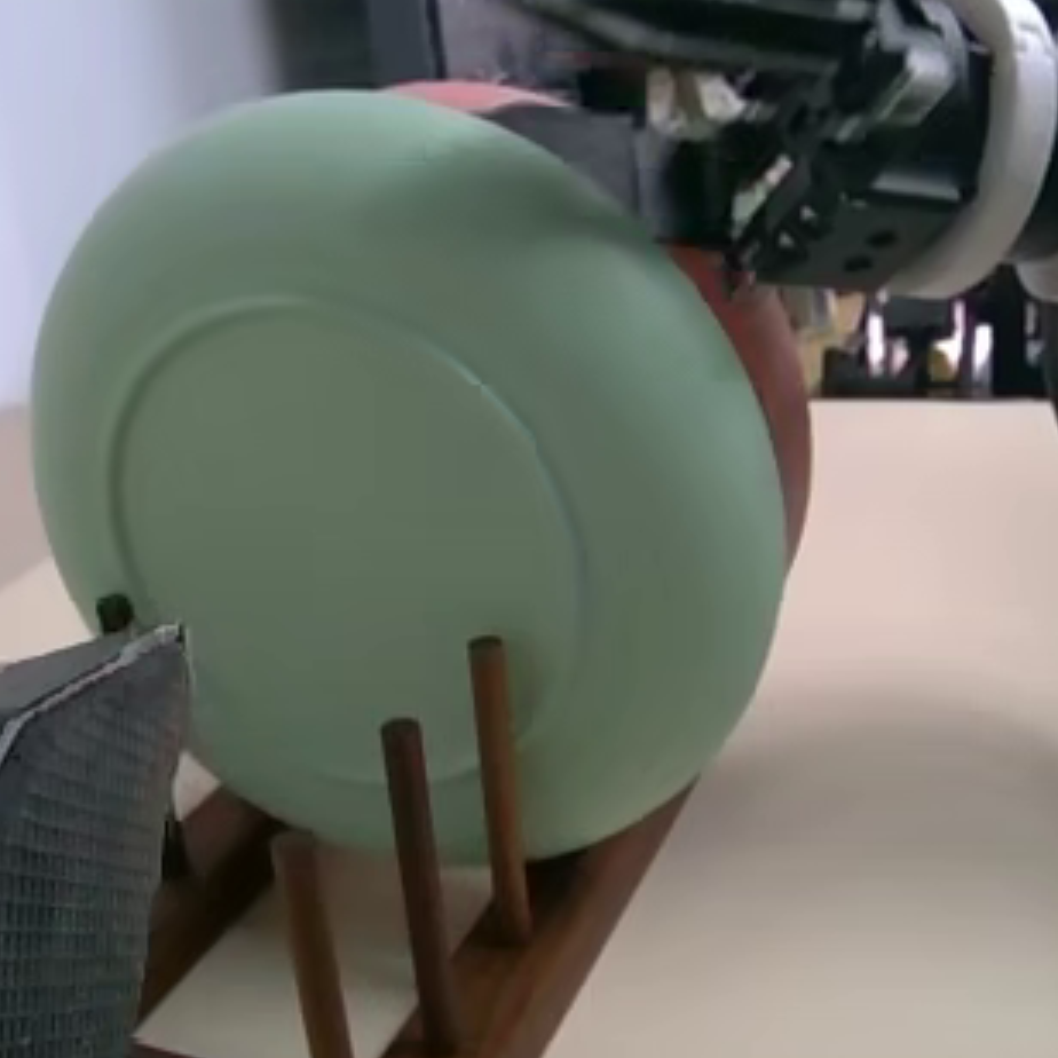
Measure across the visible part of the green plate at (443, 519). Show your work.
True size: about 18.0 cm
Opposite edges: (165, 154), (658, 802)
Apparent size = sqrt((658 - 165)^2 + (802 - 154)^2) = 814 px
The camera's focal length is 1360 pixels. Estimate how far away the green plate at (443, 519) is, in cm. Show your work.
Depth = focal length * true size / apparent size = 1360 * 18.0 / 814 = 30.1 cm
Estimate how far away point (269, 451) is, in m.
0.292
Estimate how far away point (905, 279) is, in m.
0.301
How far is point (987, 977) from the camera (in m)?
0.316
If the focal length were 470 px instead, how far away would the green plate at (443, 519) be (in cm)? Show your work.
Depth = focal length * true size / apparent size = 470 * 18.0 / 814 = 10.4 cm
